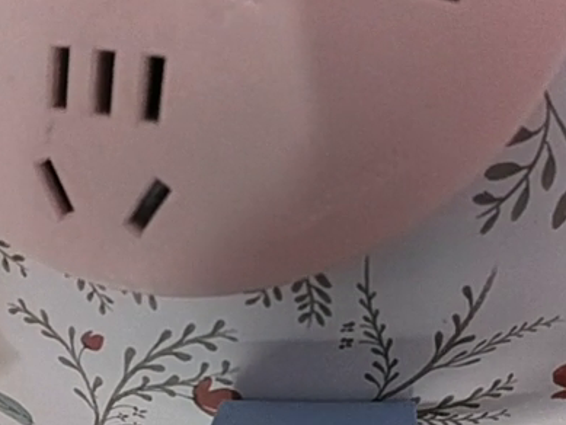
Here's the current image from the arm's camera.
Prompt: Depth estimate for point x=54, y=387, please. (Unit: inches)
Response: Approx. 4.6 in

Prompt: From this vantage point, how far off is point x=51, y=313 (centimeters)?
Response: Approx. 10.8 cm

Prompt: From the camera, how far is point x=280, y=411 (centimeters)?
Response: Approx. 9.5 cm

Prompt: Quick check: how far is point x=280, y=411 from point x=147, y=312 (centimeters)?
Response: Approx. 3.5 cm

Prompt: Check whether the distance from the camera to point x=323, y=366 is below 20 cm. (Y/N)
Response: Y

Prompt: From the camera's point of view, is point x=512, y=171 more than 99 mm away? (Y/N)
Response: N

